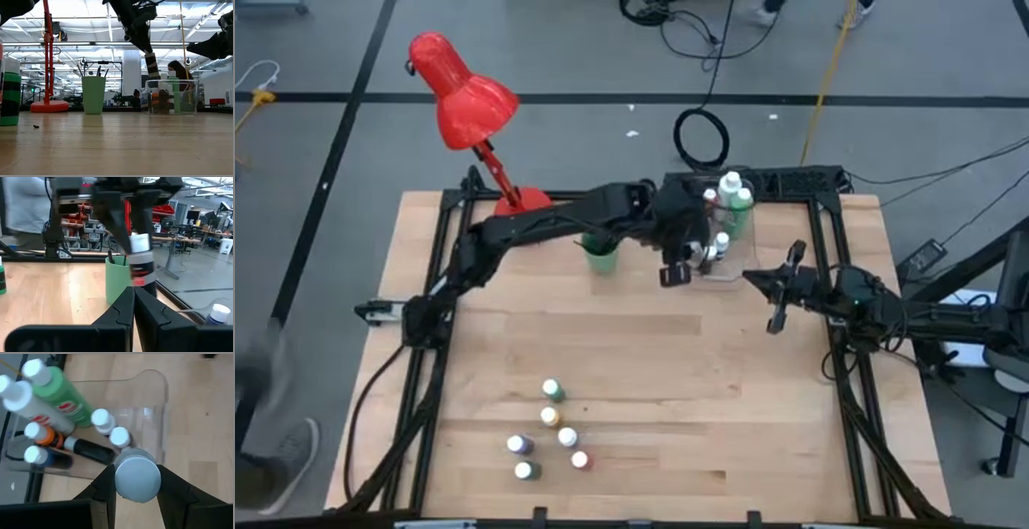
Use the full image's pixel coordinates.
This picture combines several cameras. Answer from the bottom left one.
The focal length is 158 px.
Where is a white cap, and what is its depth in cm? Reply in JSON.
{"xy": [138, 475], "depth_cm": 8.3}
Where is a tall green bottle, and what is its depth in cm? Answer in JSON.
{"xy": [64, 400], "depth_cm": 22.5}
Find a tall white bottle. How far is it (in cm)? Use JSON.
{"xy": [28, 402], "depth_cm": 20.8}
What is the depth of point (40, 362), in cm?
19.1
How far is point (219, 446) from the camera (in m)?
0.275
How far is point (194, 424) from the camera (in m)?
0.292
